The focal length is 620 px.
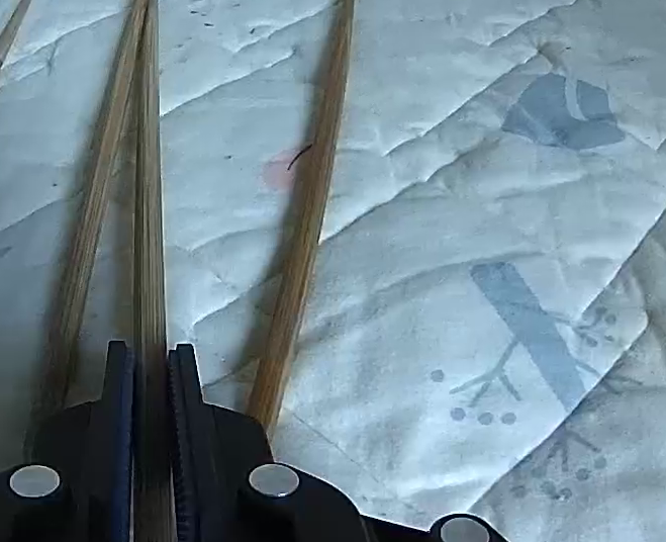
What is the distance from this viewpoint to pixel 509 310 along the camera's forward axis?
0.15 m

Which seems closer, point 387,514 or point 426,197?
point 387,514

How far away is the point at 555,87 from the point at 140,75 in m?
0.15

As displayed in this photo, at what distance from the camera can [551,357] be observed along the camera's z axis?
141 mm

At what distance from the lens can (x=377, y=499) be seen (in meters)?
0.12

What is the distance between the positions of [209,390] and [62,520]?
0.06 meters

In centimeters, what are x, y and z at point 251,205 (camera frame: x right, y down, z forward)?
(-2.2, -1.8, 16.8)

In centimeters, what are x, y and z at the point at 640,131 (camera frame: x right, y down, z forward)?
(10.9, -4.2, 19.3)

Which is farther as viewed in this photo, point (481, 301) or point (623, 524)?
point (481, 301)

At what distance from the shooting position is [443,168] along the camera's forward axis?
18.1 centimetres

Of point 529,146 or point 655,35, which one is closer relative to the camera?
point 529,146

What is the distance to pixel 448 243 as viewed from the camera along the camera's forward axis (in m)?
0.16

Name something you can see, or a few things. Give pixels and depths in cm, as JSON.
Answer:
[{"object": "white quilted mat", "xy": [495, 145], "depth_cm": 18.7}]

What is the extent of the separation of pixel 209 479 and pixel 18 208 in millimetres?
121

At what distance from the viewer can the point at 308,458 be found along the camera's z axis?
12.4cm

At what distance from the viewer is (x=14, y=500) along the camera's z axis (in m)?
0.07

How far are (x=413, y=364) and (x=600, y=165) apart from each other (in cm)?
9.6

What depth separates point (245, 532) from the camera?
0.07m
